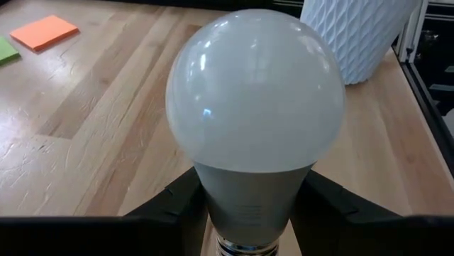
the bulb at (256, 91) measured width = 0.046 m
